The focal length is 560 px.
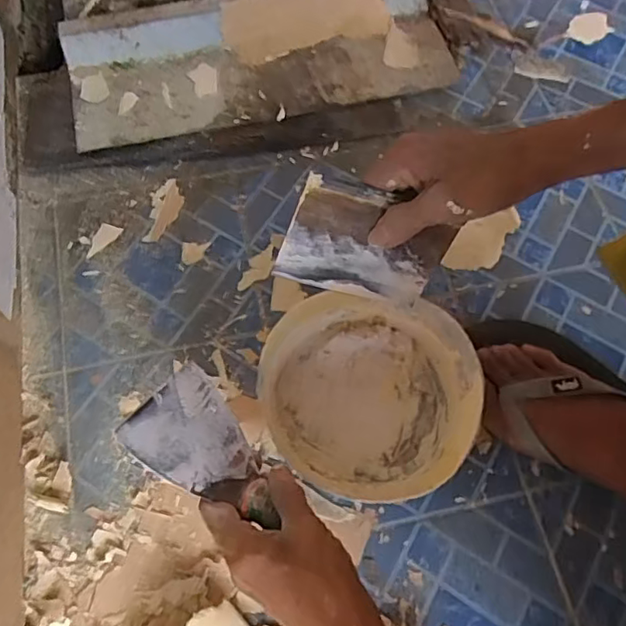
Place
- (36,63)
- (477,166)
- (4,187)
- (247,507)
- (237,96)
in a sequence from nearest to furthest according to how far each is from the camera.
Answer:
(477,166)
(247,507)
(4,187)
(237,96)
(36,63)

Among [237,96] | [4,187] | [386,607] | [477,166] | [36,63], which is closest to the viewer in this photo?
[477,166]

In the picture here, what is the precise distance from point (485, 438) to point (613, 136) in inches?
11.73

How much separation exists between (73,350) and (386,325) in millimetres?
312

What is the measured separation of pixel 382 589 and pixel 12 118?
2.098 feet

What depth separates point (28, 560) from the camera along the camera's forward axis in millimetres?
479

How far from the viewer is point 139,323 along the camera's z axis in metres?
0.563

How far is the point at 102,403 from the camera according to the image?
20.77 inches

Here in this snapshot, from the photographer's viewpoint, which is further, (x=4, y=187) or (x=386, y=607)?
(x=4, y=187)

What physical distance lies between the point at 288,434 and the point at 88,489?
0.186 m

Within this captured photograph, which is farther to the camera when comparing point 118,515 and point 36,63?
point 36,63

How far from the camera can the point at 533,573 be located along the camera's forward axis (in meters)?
0.503

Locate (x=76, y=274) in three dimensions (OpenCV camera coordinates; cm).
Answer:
(-25.2, -4.0, 57.9)

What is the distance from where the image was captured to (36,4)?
2.511ft

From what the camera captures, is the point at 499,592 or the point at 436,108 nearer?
the point at 499,592

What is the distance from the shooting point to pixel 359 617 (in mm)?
324

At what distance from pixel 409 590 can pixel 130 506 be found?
251 millimetres

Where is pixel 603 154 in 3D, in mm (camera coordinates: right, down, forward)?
(181, -99, 355)

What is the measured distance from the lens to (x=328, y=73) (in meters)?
0.685

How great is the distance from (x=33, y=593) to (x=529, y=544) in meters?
0.426

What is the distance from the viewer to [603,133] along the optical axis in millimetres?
342

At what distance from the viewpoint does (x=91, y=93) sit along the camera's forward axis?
653 millimetres

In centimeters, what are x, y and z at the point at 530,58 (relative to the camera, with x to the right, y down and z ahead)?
(27.9, -32.7, 71.8)
